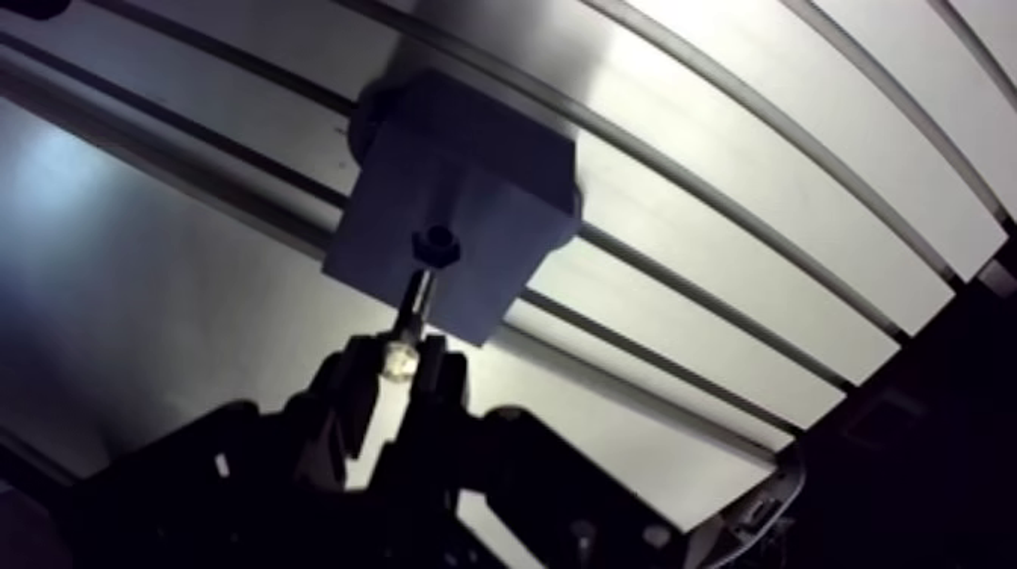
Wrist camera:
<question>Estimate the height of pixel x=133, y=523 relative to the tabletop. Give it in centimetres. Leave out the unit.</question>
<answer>20.6</answer>
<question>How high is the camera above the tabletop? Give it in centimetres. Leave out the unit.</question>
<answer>24.5</answer>
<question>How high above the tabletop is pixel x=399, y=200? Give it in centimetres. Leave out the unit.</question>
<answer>6.6</answer>
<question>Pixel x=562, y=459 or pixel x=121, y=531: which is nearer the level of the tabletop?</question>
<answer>pixel x=562, y=459</answer>
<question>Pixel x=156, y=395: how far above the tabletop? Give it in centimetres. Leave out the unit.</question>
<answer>0.0</answer>
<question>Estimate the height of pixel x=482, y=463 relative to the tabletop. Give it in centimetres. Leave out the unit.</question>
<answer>16.7</answer>
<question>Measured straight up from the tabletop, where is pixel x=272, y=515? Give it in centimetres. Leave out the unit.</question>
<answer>20.1</answer>
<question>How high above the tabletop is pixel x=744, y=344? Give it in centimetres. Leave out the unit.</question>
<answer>0.0</answer>
